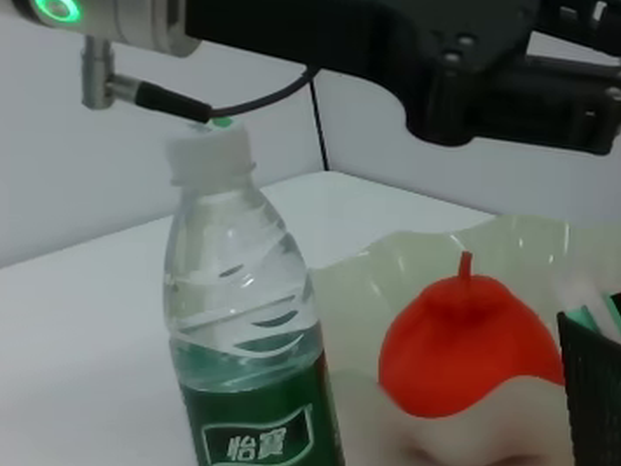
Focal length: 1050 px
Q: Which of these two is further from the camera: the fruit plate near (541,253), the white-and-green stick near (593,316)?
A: fruit plate
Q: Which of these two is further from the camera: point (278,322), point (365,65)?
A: point (278,322)
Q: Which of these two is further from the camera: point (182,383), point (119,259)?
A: point (119,259)
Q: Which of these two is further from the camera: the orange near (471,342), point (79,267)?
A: point (79,267)
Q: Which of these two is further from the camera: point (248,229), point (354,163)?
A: point (354,163)
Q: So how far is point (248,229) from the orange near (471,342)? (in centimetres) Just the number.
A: 12.7
